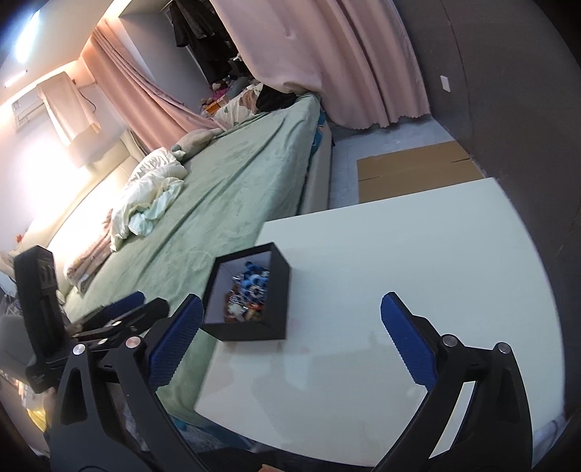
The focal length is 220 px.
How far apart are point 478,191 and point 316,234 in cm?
28.0

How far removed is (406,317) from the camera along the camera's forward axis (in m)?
0.081

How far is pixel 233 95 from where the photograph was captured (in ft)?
5.932

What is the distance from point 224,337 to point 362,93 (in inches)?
63.57

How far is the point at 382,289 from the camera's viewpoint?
0.244m

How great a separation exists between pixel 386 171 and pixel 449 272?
41.20 inches

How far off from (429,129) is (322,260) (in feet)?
4.905

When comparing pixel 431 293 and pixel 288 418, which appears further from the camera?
pixel 431 293

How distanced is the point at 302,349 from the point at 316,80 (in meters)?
1.551

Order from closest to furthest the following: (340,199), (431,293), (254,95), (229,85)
1. (431,293)
2. (340,199)
3. (254,95)
4. (229,85)

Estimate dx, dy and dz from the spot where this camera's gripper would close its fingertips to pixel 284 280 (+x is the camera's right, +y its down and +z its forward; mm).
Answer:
(-9, 29, 168)

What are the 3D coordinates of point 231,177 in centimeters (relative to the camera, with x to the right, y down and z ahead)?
(-20.0, -18.3, 71.7)

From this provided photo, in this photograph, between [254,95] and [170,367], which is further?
[254,95]

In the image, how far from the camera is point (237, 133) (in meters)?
1.368

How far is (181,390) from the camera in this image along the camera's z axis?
245 mm

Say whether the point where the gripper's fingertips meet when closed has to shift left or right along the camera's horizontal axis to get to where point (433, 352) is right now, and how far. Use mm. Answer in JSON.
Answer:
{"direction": "right", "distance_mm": 50}

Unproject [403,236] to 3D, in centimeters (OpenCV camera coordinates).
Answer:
(15.3, 0.5, 27.9)

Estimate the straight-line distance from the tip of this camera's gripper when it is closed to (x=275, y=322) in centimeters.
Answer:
13.5

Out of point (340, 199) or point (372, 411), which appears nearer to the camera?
point (372, 411)

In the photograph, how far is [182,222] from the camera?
685 millimetres

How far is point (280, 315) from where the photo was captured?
0.857 ft

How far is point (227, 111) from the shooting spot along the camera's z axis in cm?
166.5

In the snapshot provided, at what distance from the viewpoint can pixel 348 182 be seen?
1.210m

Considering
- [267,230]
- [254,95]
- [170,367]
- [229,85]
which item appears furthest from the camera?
[229,85]

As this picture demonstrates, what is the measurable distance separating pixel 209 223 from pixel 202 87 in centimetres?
233.9

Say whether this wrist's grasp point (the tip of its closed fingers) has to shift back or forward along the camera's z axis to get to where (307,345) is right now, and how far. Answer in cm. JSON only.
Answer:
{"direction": "forward", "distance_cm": 10.7}

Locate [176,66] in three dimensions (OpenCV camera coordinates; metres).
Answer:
(-1.235, -1.787, 1.666)
